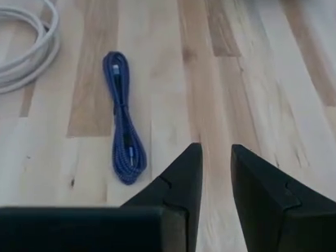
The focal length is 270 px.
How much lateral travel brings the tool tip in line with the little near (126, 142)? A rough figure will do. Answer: 3 inches to the left
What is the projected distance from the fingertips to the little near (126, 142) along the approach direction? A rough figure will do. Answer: around 6 inches
